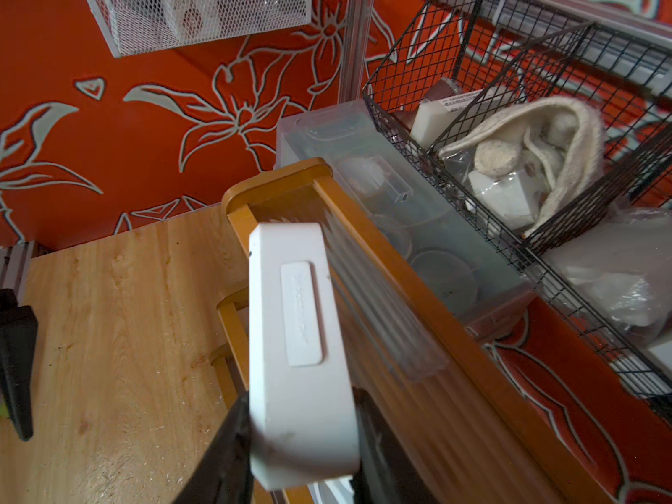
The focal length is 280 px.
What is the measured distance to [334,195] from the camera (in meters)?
0.260

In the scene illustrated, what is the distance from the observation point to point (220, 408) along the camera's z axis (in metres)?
0.407

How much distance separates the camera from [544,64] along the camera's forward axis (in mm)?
293

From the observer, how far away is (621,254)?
215mm

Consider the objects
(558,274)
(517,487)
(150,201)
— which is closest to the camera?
(517,487)

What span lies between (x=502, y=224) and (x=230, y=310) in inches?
11.08

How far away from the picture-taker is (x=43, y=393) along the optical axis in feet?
1.264

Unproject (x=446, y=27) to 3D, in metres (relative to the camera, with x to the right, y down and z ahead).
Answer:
(0.151, -0.293, 0.409)

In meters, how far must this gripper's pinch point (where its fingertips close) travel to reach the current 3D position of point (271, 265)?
0.047

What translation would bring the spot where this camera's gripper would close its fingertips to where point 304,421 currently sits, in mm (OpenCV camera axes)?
(2, -5, -17)

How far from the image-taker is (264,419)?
78 mm

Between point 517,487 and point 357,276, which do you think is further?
point 357,276

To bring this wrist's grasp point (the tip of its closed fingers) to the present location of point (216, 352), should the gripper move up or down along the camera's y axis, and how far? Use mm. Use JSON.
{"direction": "down", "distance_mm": 94}

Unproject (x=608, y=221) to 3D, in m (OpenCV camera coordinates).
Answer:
(0.223, -0.024, 0.262)

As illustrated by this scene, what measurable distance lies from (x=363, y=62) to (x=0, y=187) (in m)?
0.736

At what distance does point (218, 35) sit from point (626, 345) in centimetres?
46.3

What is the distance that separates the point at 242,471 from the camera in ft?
0.239

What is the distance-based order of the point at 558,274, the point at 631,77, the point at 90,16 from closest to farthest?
the point at 558,274
the point at 631,77
the point at 90,16

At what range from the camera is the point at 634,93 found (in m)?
0.263

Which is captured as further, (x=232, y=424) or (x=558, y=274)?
(x=558, y=274)

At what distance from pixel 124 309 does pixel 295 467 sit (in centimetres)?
54.9

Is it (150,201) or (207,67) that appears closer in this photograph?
(207,67)

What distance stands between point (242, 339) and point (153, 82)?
0.458 meters

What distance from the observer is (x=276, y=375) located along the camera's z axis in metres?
0.084

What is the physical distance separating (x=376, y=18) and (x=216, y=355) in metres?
0.622

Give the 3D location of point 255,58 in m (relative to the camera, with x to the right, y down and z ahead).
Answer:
(-0.156, -0.345, 0.518)

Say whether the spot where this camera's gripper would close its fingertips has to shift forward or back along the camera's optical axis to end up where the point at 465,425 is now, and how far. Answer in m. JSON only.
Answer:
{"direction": "forward", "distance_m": 0.075}
